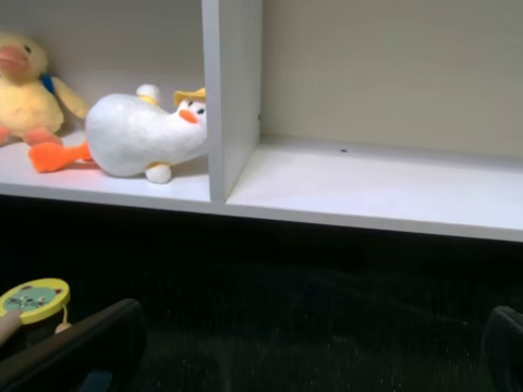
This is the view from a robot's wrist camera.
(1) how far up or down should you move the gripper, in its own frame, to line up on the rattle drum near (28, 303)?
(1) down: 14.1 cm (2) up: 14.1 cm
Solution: (1) down: 14.1 cm
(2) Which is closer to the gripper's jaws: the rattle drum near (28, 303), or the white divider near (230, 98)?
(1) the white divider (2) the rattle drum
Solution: (1) the white divider
